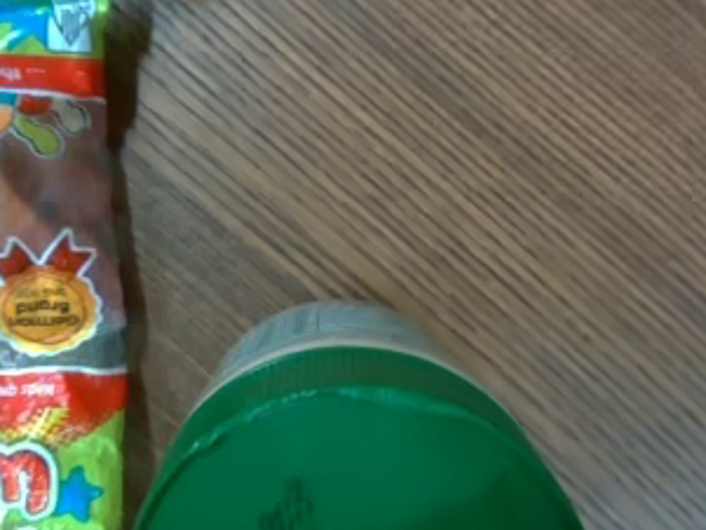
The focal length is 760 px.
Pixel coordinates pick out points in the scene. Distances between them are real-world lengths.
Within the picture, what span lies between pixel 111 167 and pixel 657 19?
129 millimetres

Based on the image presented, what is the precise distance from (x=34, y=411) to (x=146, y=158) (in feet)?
0.215

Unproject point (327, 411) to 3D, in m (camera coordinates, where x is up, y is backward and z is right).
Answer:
(-0.018, -0.092, -0.003)

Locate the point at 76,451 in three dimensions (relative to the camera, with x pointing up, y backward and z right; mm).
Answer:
(-42, -164, -63)

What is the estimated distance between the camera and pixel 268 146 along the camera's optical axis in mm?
182

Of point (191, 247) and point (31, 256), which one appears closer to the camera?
point (31, 256)

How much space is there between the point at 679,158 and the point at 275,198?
9.2 cm

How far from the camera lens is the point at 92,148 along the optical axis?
6.60 inches

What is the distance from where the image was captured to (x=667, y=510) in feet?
0.639

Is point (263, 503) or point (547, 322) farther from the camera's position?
point (547, 322)

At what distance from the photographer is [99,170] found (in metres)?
0.170

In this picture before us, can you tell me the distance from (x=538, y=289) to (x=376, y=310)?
42 mm

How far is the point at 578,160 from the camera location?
187 mm

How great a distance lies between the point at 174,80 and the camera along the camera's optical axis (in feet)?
0.590

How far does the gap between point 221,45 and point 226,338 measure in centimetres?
7.0

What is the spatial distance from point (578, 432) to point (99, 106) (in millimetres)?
137

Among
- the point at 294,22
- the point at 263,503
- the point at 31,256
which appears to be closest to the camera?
the point at 263,503

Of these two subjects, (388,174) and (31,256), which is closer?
(31,256)

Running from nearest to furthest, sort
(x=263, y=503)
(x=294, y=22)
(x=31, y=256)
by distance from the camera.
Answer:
(x=263, y=503) → (x=31, y=256) → (x=294, y=22)

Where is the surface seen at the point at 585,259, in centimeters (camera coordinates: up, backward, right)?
(0.1, -18.9, 5.3)

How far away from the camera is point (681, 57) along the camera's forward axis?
18.6 cm

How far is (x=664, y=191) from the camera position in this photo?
189 mm

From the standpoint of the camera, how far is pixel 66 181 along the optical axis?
16.1 centimetres
